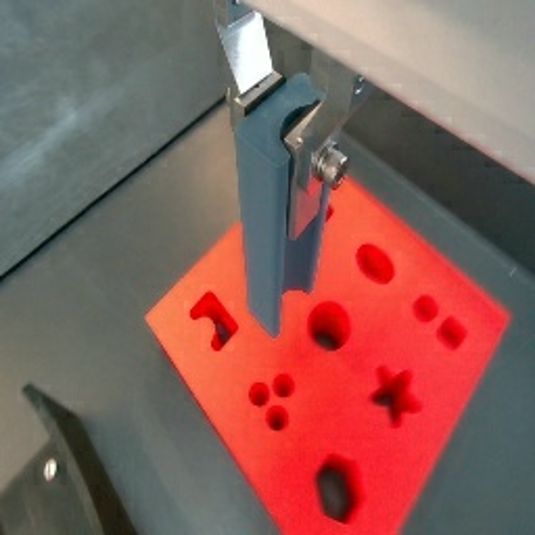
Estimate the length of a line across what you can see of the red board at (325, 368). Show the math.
Actual size: about 22.8 cm
Endpoints: (236, 458), (438, 256)
Size in pixels = sqrt((438 - 236)^2 + (458 - 256)^2) = 286 px
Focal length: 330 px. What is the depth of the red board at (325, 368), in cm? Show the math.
Depth = focal length * actual size / size in pixels = 330 * 22.8 / 286 = 26.3 cm
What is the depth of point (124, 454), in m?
0.292
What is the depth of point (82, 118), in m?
0.401
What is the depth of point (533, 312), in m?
0.334
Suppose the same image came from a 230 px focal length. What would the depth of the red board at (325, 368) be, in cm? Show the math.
Depth = focal length * actual size / size in pixels = 230 * 22.8 / 286 = 18.3 cm
